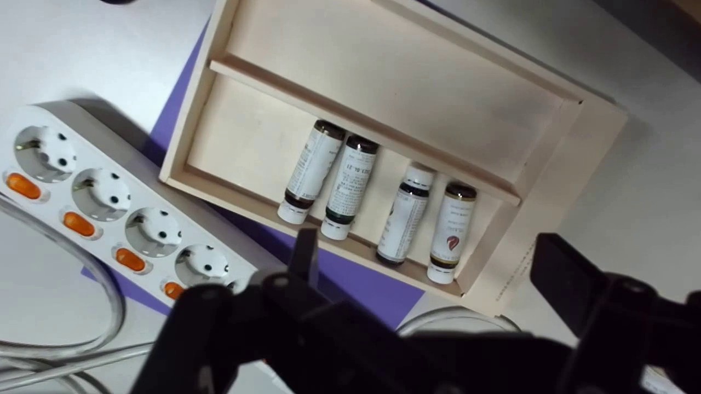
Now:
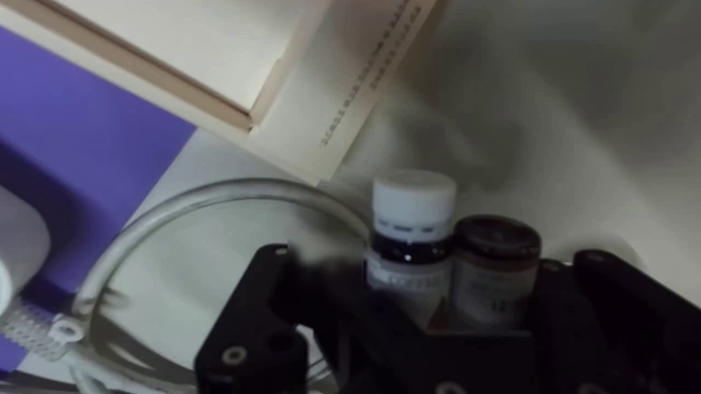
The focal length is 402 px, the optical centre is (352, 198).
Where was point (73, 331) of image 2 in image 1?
hidden
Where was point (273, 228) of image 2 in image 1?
[465, 331]
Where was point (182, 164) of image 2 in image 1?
[423, 302]
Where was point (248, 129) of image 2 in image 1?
[461, 295]
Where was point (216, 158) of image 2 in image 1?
[439, 299]
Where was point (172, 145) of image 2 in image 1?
[420, 295]
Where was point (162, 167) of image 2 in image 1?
[414, 304]
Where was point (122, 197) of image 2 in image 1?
[396, 318]
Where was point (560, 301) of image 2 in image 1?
on the gripper
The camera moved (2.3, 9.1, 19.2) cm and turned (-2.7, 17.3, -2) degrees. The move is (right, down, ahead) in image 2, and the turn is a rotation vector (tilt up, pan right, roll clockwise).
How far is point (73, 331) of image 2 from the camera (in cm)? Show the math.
Match in image 1: hidden, so can't triangulate
Depth ≈ 17.8 cm
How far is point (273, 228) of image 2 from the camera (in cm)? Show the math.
Match in image 1: (465, 331)
Lens distortion: small
With the camera's turn undone = (465, 331) rotated by (2.7, -17.3, 2) degrees = (336, 308)
Parallax in y = 308 - 228 = 80 px
Pixels from centre = 308 - 198 = 110 px
Depth = (focal length × move down - pixels from centre × move ahead) / parallax = (402 × 9.1 - 110 × 19.2) / 80 = (3658.2 - 2112) / 80 = 1546.2 / 80 = 19.3 cm
